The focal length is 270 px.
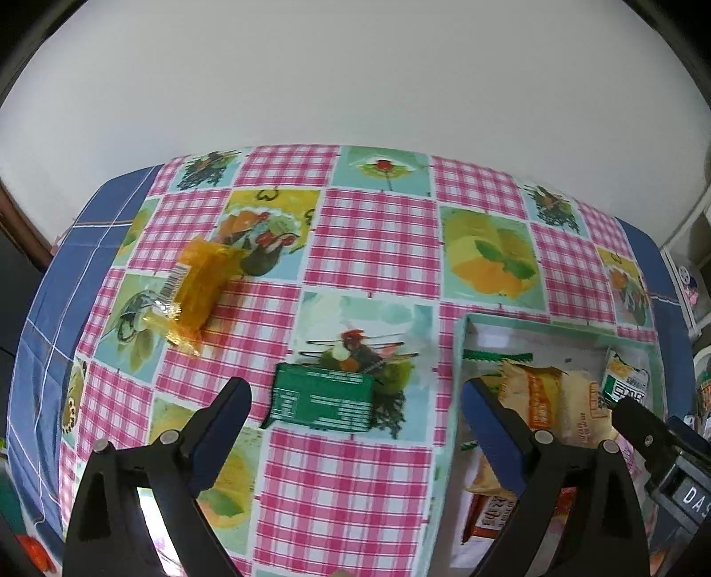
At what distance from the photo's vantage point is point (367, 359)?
0.696 feet

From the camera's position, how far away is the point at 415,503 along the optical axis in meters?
0.159

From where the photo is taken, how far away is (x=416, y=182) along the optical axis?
0.955ft

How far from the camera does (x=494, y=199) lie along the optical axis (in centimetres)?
28.4

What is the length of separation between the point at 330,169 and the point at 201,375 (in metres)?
0.263

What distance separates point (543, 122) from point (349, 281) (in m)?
0.329

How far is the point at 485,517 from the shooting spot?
0.128 m

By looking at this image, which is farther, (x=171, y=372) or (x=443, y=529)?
(x=171, y=372)

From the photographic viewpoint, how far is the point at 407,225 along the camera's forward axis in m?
0.264

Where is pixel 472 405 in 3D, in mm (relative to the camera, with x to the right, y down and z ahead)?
(48, 41, 99)

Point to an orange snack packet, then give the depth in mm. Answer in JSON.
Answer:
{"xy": [195, 286], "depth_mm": 199}

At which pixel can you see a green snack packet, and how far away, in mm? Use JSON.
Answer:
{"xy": [321, 403], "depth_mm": 172}

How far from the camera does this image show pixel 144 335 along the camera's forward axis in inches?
8.63

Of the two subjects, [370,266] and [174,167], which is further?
[174,167]

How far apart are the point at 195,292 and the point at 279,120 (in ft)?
0.835

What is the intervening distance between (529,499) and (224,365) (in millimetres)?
224

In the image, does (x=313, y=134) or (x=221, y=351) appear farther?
(x=313, y=134)

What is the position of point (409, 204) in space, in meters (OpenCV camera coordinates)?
(0.059, -0.108, 0.277)

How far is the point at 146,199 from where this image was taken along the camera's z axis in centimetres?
30.3
